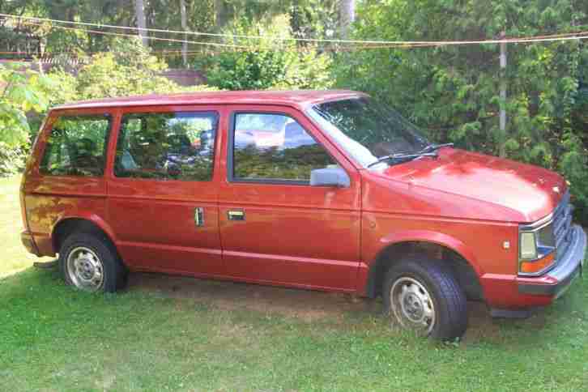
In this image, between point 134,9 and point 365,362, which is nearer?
point 365,362

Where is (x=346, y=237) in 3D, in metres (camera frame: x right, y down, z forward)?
(0.39, 0.31, 4.75)

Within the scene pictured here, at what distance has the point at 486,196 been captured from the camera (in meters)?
4.30

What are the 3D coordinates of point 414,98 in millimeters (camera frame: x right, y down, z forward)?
(1570, -1274, 8227)

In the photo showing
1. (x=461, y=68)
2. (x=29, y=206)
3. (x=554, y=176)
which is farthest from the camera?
(x=461, y=68)

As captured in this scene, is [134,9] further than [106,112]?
Yes

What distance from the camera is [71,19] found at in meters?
29.7

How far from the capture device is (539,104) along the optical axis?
7.49 metres

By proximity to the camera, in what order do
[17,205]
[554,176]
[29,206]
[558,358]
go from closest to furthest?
[558,358] < [554,176] < [29,206] < [17,205]

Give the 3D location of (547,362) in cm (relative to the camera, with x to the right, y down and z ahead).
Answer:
(172, 113, 429)

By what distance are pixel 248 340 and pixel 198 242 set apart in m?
0.99

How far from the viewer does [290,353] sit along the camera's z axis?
15.3ft

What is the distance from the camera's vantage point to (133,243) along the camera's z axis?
19.1 feet

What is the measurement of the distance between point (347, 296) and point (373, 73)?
3.86 meters

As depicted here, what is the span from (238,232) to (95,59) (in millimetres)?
12503

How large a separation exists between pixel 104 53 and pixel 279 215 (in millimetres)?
13754

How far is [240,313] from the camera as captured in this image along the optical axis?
5562mm

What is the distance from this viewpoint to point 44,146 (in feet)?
20.6

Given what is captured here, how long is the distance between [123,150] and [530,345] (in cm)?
384

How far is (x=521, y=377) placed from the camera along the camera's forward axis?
4.10 metres

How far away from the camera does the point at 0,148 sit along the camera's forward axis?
14.2 m

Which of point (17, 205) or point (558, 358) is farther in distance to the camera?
point (17, 205)

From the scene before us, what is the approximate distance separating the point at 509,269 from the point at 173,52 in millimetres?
25746
